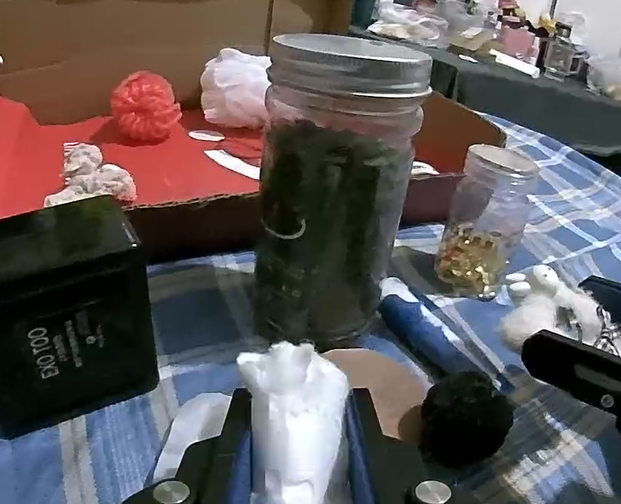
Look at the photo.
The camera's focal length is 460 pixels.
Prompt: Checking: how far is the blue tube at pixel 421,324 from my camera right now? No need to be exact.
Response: roughly 20 cm

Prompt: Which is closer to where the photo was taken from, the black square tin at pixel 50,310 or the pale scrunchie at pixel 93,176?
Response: the black square tin

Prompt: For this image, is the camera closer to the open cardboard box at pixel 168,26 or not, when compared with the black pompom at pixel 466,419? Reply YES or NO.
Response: NO

